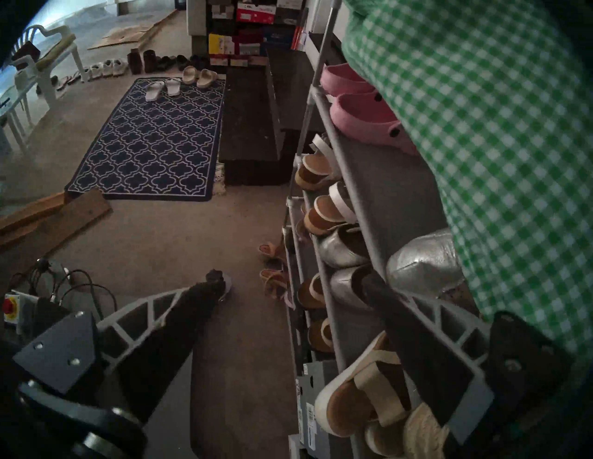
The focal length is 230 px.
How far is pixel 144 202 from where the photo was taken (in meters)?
1.001

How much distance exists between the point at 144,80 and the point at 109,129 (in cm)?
65.4

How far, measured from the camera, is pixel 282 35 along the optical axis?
1.578m

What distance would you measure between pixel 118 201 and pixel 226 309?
0.726 metres

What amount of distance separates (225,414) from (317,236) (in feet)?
2.274

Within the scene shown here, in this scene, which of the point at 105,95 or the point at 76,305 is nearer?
the point at 76,305

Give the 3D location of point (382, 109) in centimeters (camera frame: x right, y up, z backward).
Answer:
(15.4, 20.1, -37.3)

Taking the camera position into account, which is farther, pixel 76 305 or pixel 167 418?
pixel 76 305

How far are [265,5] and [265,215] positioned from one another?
1.549 meters

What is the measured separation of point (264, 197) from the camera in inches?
44.96

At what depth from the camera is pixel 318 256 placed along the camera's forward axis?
420mm

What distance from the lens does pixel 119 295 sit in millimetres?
772

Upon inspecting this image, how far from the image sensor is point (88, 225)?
88.1cm

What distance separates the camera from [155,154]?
1153 millimetres

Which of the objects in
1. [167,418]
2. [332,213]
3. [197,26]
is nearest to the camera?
[332,213]

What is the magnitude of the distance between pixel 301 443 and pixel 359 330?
0.420 meters

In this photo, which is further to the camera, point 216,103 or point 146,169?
point 216,103

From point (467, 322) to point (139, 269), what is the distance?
1040 mm

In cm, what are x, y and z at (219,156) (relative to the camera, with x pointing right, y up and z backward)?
(-33.7, 31.2, -101.2)

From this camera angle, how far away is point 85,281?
706 millimetres

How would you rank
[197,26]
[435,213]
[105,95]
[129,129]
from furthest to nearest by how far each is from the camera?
[197,26]
[105,95]
[129,129]
[435,213]

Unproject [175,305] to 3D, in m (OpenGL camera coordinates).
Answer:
(-0.044, -0.030, -0.080)

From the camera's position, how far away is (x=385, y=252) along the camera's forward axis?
24.0 cm
